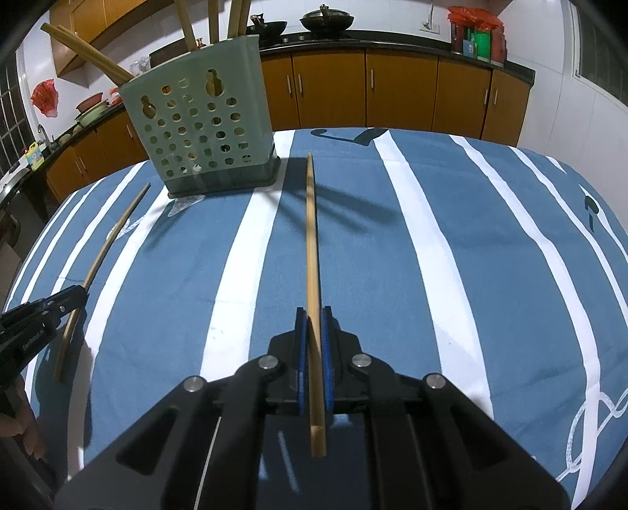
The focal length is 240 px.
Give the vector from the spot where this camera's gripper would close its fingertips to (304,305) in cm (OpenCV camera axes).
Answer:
(-0.5, -0.8, 0.9)

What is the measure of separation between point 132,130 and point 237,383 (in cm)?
183.9

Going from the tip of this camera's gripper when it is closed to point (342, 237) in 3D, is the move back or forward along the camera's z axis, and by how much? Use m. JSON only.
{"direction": "forward", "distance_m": 0.041}

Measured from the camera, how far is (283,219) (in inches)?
7.41

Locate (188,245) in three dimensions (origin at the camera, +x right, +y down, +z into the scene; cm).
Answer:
(-10.2, -0.9, 18.1)

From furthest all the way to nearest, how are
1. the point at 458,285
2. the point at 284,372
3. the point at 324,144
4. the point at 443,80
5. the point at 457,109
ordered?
the point at 457,109
the point at 443,80
the point at 324,144
the point at 458,285
the point at 284,372

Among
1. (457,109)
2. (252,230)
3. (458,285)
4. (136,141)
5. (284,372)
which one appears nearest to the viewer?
(284,372)

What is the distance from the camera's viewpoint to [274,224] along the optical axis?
7.30 inches

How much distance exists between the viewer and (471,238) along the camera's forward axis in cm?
16.0

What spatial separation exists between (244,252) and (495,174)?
29.7cm

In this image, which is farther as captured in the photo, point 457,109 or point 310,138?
point 457,109

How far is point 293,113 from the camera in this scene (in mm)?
1173

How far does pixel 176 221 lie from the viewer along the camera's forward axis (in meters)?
0.205

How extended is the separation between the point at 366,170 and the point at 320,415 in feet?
0.704

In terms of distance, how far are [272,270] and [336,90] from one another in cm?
128.2

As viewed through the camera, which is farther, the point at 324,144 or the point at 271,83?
the point at 271,83

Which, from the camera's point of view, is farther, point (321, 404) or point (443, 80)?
point (443, 80)

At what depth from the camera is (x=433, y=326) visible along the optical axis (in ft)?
0.396

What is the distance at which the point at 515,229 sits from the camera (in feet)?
0.534

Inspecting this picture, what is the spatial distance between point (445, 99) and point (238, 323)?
5.004ft

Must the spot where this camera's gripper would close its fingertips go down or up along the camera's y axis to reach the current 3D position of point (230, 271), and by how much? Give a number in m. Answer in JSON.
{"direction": "up", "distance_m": 0.026}

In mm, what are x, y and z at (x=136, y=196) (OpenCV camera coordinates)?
(-232, -79, 250)

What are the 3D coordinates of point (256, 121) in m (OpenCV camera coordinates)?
(-0.046, -0.112, 0.175)

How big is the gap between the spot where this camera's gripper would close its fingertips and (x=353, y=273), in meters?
0.041

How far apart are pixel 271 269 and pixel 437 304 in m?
0.108

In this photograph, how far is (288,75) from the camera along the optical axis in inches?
39.27

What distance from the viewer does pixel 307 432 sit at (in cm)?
9.2
